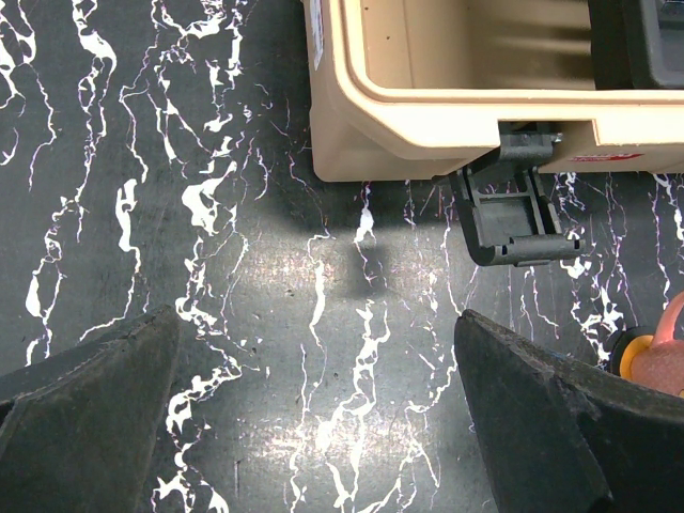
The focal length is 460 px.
1. Please report how much more distance separates the camera from pixel (609, 223) than from pixel (510, 118). Measure in cm.
21.5 cm
2. Would pixel (650, 114) be more than 50 cm from the camera in this shot? Return a boolean.
false
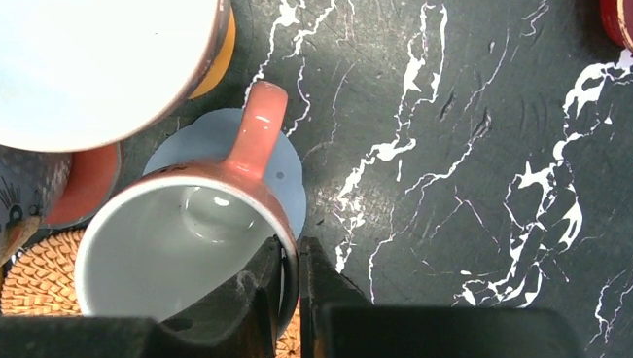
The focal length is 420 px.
3. Please report how much more distance separates the camera from pixel (34, 239) than from pixel (269, 324). Measure in cm.
10.8 cm
4. Would pixel (483, 244) be more than 10 cm from the camera in this shot? Return a boolean.
true
